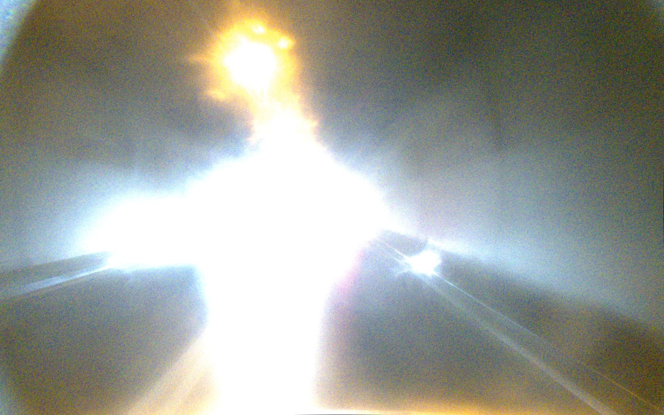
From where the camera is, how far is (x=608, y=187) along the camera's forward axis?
7.77 meters

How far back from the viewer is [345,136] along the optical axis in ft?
101

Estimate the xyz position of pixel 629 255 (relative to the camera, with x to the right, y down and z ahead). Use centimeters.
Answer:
(377, 63, 719)

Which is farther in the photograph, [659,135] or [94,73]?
[94,73]

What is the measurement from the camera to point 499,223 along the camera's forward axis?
12625mm

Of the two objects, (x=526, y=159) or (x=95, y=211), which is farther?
(x=95, y=211)

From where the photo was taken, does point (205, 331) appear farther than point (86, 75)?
No

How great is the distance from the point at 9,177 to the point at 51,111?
198 cm

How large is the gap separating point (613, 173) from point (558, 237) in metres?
1.74

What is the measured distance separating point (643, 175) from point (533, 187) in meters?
3.60

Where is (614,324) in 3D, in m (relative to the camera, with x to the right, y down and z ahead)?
(3.27, 1.36, 6.60)

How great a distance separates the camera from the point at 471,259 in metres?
14.2

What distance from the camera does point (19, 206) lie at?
1183 centimetres

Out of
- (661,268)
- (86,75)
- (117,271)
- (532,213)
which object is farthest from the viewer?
(86,75)

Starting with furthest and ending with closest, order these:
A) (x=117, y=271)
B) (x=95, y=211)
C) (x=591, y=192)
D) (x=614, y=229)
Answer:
(x=95, y=211)
(x=117, y=271)
(x=591, y=192)
(x=614, y=229)

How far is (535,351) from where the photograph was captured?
6.22 meters

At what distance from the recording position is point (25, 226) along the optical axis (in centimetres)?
1199

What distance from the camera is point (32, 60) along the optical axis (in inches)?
457

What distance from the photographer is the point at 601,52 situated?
25.0 ft

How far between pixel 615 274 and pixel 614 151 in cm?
161

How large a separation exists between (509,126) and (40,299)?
9.46m

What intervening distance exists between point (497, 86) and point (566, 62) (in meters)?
3.11

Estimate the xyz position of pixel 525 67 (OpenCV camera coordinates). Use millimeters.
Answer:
(3418, -2368, 10131)
